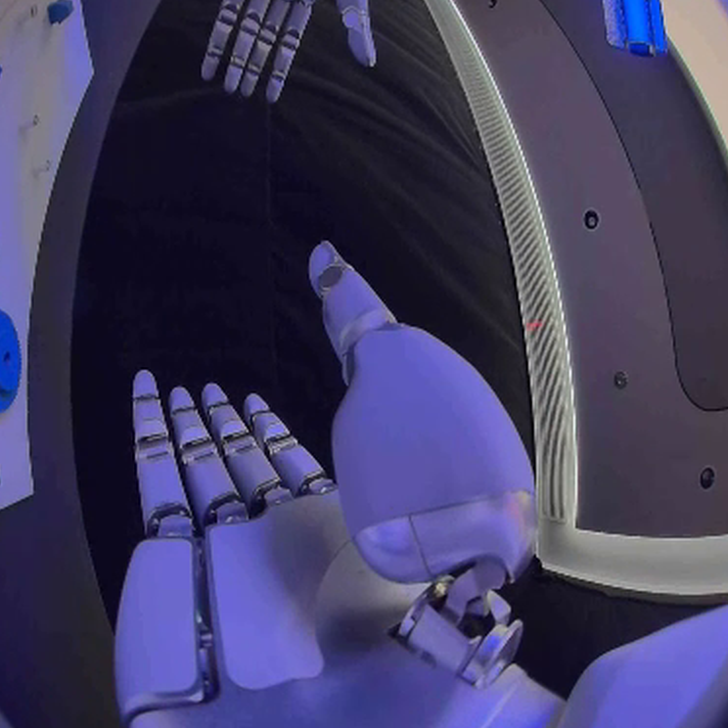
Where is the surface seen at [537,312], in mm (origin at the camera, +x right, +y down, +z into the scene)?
(764, -168, 1023)

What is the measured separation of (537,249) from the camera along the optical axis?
1.06 metres

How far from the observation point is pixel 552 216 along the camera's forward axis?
1021mm

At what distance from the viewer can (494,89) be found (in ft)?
3.88

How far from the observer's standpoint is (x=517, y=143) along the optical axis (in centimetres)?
110.8

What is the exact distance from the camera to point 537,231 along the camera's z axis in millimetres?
1067

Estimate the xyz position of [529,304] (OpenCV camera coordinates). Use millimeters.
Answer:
(729, -196, 1032)

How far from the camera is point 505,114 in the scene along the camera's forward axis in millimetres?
1147

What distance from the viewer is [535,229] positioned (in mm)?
1071

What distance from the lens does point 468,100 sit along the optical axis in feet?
4.33

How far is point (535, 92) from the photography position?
3.336ft
